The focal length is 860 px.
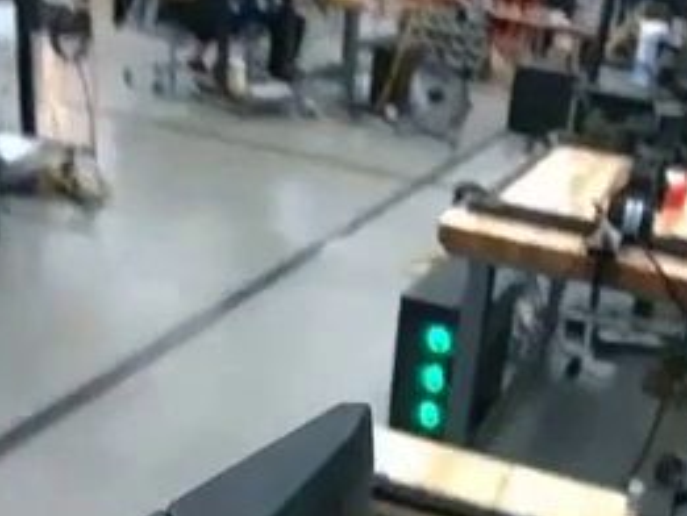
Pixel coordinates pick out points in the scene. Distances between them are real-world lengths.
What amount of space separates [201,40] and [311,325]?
3.230 meters

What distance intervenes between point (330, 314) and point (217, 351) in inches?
20.00

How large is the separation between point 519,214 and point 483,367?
1.682 ft

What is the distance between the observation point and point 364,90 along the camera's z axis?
19.644ft

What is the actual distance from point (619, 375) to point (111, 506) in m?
1.608

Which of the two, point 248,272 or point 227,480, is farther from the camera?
point 248,272

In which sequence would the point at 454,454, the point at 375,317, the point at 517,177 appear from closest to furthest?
the point at 454,454 → the point at 517,177 → the point at 375,317

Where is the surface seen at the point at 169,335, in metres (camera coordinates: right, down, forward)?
(-0.584, 0.277, 3.152)

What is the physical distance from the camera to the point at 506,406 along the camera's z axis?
2.527 metres

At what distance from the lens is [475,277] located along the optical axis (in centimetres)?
201.0

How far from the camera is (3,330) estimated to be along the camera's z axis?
10.179ft

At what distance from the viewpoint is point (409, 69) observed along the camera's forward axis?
18.828 feet

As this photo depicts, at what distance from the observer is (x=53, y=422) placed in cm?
258.6

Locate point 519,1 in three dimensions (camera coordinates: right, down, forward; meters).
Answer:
(1.078, -1.560, 5.163)

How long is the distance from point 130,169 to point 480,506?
169.69 inches

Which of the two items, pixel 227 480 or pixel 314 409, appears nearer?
pixel 227 480

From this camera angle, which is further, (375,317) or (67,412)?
(375,317)

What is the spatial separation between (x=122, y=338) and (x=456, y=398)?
136.5 cm

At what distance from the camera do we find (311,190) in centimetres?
490.0

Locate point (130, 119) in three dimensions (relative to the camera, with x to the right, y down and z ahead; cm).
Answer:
(-127.0, -84.4, 570.7)

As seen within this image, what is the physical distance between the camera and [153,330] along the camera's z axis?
317.1 centimetres

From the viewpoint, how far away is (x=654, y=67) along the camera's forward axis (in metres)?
3.108

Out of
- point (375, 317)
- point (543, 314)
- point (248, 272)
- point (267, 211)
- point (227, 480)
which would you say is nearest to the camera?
point (227, 480)
